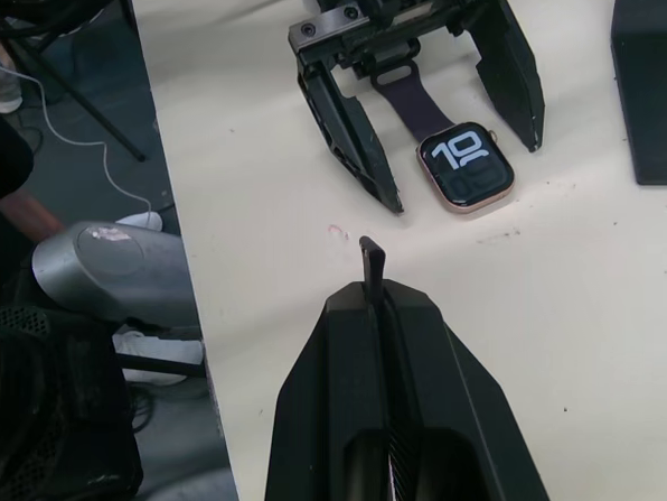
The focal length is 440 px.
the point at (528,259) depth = 20.1 centimetres.
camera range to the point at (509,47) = 20.4 centimetres.
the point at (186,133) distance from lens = 28.0 centimetres.
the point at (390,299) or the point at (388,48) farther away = The point at (388,48).
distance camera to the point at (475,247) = 20.7 centimetres.
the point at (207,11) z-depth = 33.1 centimetres.
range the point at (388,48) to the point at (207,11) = 18.8 centimetres.
